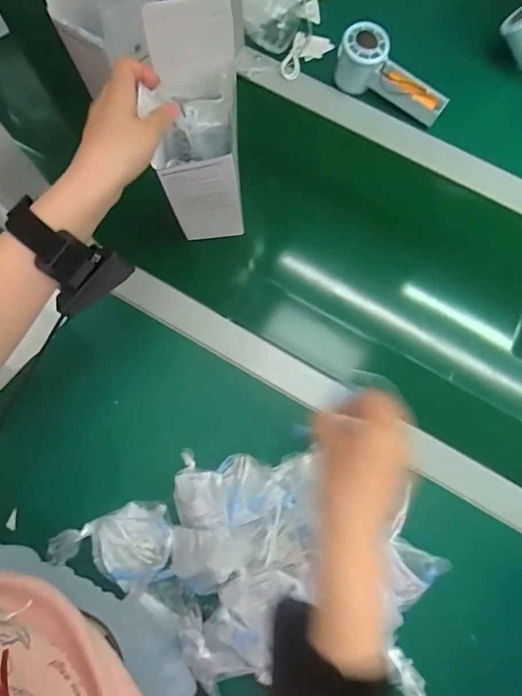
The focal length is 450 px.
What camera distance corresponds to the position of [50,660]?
0.277 meters

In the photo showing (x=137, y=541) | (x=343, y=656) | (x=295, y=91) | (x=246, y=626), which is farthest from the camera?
(x=295, y=91)

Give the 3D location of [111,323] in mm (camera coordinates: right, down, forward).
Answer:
(-171, -28, 509)

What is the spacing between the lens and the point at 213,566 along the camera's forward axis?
1.372ft

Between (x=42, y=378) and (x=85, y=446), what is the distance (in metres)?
0.092

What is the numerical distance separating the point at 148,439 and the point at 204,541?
0.133 metres

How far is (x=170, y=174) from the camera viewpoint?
1.361ft

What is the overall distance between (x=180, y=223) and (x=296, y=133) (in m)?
0.227

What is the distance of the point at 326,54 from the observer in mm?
620

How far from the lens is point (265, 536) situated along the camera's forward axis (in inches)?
16.58

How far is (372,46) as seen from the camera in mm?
550

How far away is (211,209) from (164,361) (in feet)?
0.589

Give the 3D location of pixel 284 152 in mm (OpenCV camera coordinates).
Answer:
(32, -265, 605)

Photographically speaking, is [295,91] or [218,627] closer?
[218,627]

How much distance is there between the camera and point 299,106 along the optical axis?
24.03 inches

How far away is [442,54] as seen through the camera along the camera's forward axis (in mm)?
659

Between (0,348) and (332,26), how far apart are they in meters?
0.619

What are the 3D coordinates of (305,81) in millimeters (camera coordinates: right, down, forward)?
(61, -368, 614)

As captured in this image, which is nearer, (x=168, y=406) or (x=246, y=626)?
(x=246, y=626)

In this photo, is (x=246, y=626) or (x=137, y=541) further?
(x=137, y=541)

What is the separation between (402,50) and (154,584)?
77.7 centimetres

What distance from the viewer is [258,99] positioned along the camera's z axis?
0.599 metres

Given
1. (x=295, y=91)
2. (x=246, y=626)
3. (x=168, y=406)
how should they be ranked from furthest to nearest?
(x=295, y=91) → (x=168, y=406) → (x=246, y=626)
